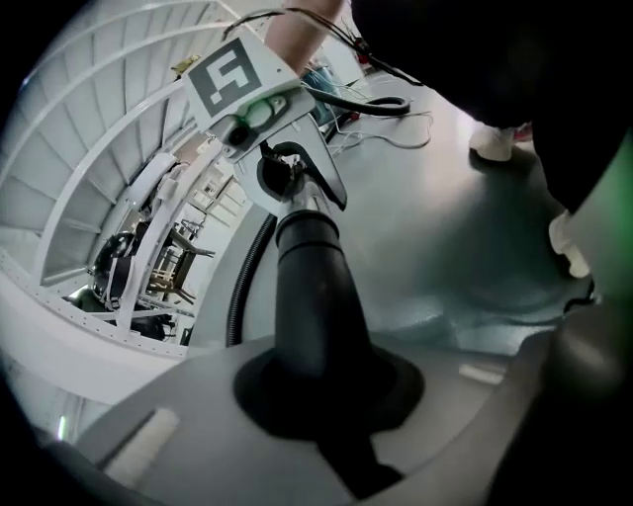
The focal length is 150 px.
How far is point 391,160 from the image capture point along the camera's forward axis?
323 mm

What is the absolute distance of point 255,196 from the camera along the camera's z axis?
0.141m

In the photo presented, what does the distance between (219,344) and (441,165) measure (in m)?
0.711

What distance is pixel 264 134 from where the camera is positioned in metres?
0.111

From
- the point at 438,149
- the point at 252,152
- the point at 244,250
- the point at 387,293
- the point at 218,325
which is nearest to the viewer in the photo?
the point at 252,152

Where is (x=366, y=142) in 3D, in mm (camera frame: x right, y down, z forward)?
(156, -371, 425)

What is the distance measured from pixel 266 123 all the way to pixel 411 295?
0.252 m

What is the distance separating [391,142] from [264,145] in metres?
0.421

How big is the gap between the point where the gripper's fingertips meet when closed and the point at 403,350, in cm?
12.4

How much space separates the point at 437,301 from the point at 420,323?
3.6 cm

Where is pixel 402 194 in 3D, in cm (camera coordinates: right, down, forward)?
(16.2, -11.5, 26.2)

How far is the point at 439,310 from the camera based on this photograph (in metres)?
0.150

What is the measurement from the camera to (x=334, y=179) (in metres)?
0.130

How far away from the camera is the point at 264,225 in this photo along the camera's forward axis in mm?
430

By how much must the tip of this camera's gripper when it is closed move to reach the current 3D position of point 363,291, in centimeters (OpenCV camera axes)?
(5.8, 0.6, 10.7)

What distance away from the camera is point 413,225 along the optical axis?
0.222 metres

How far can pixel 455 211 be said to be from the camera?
7.50 inches

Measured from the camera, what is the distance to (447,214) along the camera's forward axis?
0.645 feet

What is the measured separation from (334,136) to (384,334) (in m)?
0.751

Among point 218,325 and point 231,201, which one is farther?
point 231,201

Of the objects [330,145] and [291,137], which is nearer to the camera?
[291,137]

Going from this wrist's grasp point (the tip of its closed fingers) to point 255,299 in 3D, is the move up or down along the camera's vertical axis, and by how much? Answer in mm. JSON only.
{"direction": "down", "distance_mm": 62}

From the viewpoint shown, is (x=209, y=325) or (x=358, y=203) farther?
(x=209, y=325)

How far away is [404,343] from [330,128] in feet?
2.672

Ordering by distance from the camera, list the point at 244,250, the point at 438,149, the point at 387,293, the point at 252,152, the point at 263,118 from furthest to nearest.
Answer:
the point at 244,250
the point at 438,149
the point at 387,293
the point at 252,152
the point at 263,118

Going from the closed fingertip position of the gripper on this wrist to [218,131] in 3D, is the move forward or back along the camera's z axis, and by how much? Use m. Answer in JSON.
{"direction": "back", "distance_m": 0.023}

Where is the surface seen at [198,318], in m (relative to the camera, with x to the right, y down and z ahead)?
(-0.492, 0.269, 0.471)
